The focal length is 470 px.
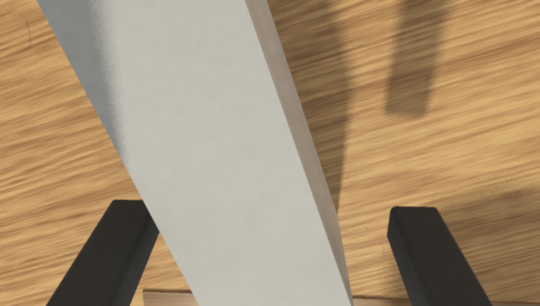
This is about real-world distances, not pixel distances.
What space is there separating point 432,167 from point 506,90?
1.25 inches

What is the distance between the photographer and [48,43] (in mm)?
138

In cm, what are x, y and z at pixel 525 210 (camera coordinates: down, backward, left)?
(1.9, -15.9, -8.6)

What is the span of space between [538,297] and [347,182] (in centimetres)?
8.8

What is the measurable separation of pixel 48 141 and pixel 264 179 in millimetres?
87

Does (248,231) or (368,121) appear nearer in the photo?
(248,231)

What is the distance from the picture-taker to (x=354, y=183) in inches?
6.16

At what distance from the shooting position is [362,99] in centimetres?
14.3

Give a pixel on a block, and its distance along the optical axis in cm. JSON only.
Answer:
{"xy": [212, 143], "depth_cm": 9.8}

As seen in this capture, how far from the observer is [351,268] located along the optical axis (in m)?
0.172

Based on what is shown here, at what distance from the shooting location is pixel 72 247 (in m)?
0.171

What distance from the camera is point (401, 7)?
0.430 ft

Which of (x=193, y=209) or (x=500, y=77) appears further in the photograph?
(x=500, y=77)

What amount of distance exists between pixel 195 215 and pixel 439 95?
0.270 ft

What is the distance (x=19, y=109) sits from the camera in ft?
0.484

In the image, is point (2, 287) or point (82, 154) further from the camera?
point (2, 287)

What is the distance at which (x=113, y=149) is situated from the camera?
153 millimetres

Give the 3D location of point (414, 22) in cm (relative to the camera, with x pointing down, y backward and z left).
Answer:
(-3.6, -13.3, -4.0)
